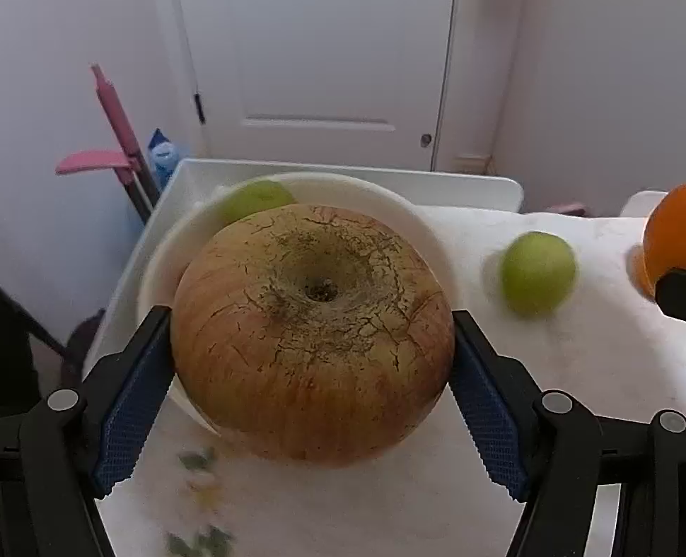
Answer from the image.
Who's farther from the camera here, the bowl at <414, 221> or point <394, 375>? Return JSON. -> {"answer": "bowl at <414, 221>"}
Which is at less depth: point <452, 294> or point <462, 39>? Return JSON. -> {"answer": "point <452, 294>"}
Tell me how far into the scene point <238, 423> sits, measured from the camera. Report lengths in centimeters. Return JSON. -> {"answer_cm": 8}
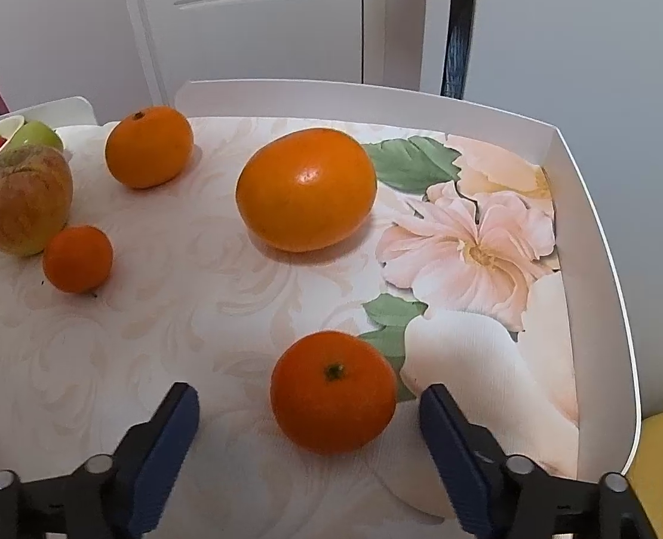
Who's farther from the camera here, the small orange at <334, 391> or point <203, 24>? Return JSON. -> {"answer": "point <203, 24>"}
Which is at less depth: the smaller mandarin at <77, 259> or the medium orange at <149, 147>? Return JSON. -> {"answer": "smaller mandarin"}
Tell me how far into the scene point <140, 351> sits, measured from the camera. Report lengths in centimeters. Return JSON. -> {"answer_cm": 13}
